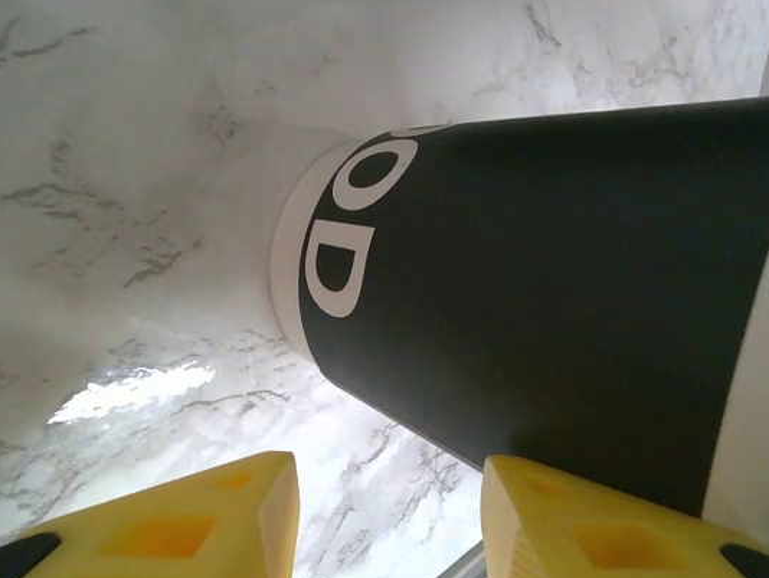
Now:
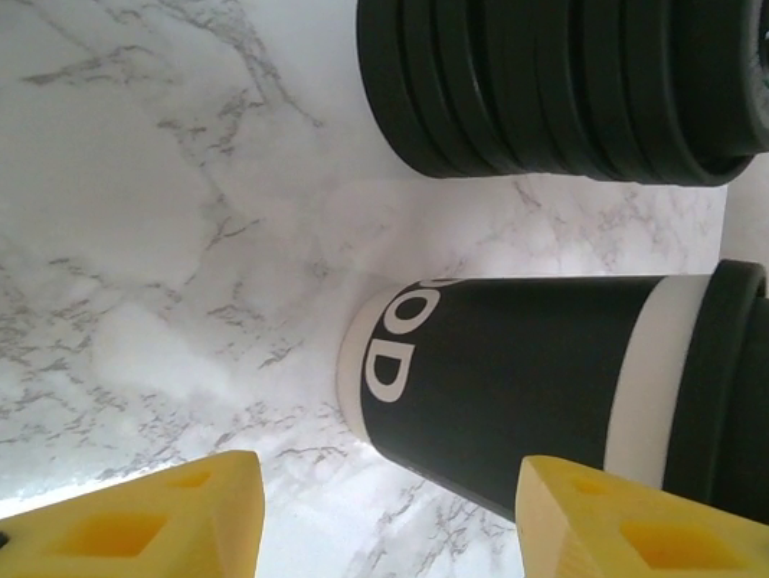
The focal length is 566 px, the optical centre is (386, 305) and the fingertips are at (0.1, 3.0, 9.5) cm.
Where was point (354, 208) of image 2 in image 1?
[276, 19]
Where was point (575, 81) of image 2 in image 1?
out of view
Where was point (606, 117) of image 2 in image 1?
out of view
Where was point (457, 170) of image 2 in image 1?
out of view
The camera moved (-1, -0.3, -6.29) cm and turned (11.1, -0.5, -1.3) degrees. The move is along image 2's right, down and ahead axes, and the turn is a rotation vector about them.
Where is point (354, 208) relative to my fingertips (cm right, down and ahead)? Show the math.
Same point in image 1: (276, 19)
Lens distortion: small
With the camera's turn undone = (276, 19) rotated by (-11.1, 0.5, 1.3) degrees = (294, 144)
Parallax in y = 144 − 208 = -64 px
Pixels from centre = 144 − 305 = -161 px
Depth = (focal length × move down − pixels from centre × move ahead) ÷ parallax = (566 × (-0.3) − (-161) × (-6.29)) ÷ (-64) = (-169.8 − 1012.69) ÷ (-64) = -1182.49 ÷ (-64) = 18.5 cm
Right of the camera = (x − centre x) × depth ÷ focal length = (354 − 386) × 18.5 ÷ 566 = -1.0 cm
Down from the camera = (y − centre y) × depth ÷ focal length = (208 − 305) × 18.5 ÷ 566 = -3.2 cm
From the fingertips = (right, down, depth) − fingertips = (-1.0, -3.2, 18.5) − (0.1, 3.0, 9.5) = (-1.1, -6.2, 9.0) cm
Between the fingers? no
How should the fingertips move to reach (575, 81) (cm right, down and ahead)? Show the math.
Same point in image 1: out of view, so can't triangulate
Depth by eye ≈ 14.0 cm
Right of the camera = (x − centre x) × depth ÷ focal length = (575 − 386) × 14.0 ÷ 566 = 4.7 cm
Down from the camera = (y − centre y) × depth ÷ focal length = (81 − 305) × 14.0 ÷ 566 = -5.5 cm
From the fingertips = (right, down, depth) − fingertips = (4.7, -5.5, 14.0) − (0.1, 3.0, 9.5) = (4.6, -8.5, 4.5) cm
Between the fingers? no
